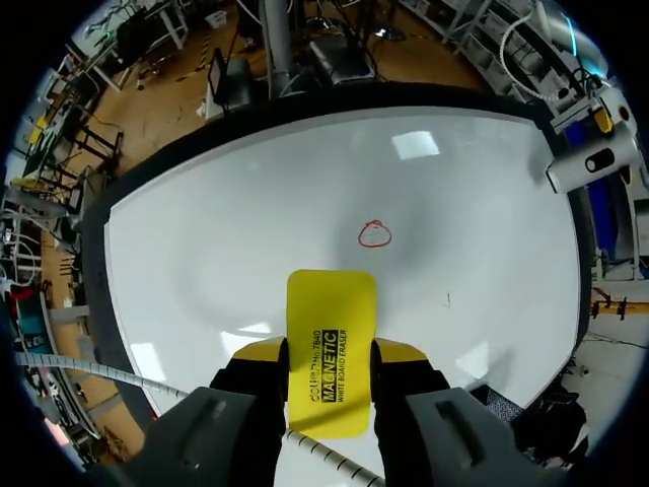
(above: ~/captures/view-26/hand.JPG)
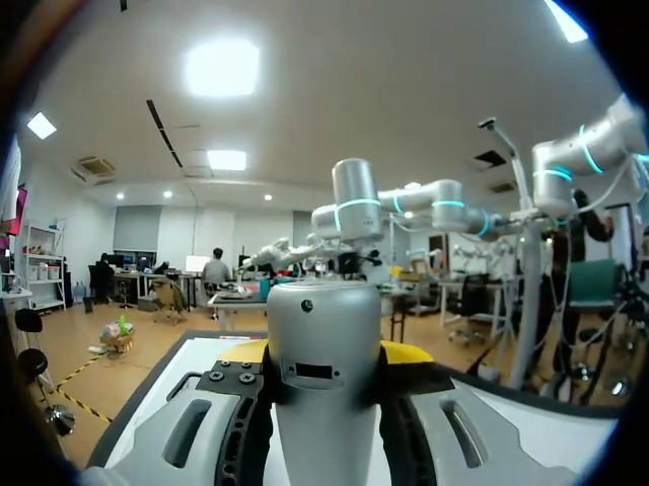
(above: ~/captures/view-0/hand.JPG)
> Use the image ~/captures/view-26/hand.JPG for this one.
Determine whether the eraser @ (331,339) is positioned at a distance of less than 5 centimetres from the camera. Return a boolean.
False
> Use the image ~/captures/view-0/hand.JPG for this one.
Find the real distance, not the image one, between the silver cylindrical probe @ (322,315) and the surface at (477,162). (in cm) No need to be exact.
Somewhere around 373 centimetres.
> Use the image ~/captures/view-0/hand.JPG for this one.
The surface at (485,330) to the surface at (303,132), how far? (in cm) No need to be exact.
Looks like 374 centimetres.
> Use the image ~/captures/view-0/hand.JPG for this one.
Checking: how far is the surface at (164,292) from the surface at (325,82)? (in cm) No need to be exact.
Estimated: 363 centimetres.
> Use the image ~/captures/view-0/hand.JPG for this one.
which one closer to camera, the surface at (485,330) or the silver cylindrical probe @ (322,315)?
That's the silver cylindrical probe @ (322,315).
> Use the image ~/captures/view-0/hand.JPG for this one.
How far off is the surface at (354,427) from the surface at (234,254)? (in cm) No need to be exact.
Approximately 483 centimetres.
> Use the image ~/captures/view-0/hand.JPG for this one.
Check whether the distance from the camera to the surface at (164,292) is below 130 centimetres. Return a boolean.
False
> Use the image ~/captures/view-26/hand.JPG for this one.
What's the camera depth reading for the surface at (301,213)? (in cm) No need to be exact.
The camera is 21 centimetres from the surface at (301,213).
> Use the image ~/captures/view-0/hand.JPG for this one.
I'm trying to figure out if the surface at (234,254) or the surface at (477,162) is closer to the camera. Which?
The surface at (477,162), by the look of it.
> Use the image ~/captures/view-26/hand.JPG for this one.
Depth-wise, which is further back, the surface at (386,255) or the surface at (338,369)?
Farther: the surface at (386,255)
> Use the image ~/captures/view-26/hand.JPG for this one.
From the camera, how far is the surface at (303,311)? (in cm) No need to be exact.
It's roughly 10 centimetres from the lens.
